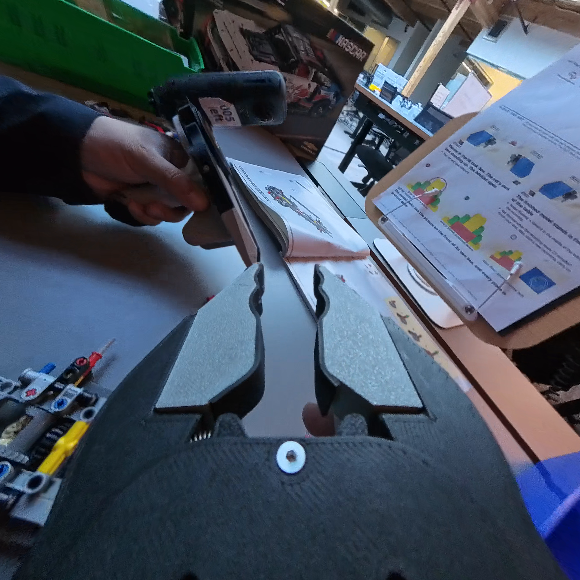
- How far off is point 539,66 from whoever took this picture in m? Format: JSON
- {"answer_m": 4.742}
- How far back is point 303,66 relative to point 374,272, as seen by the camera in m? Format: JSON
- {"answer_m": 0.144}
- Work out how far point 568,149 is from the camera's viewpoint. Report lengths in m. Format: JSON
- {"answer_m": 0.337}
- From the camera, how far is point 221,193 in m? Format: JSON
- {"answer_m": 0.210}
